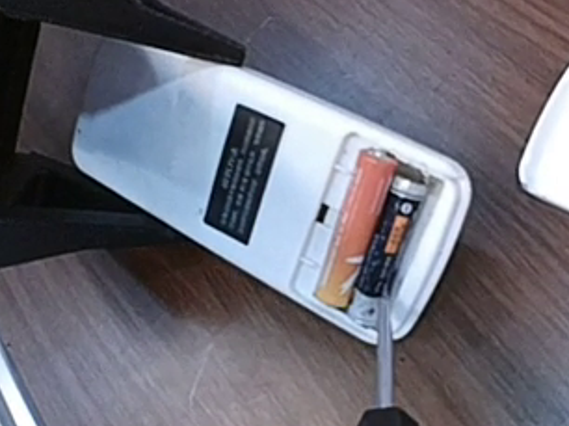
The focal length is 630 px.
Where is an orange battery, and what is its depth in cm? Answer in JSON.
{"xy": [378, 164], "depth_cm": 15.4}
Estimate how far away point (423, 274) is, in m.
0.161
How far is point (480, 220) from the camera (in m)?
0.193
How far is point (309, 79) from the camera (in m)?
0.222
